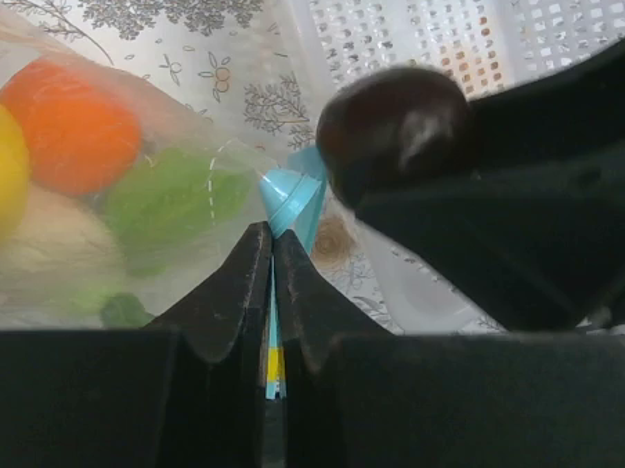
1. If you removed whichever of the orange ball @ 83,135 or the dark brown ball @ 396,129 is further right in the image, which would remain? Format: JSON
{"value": "the orange ball"}
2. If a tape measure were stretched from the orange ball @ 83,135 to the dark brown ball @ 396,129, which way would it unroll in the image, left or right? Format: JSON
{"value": "right"}
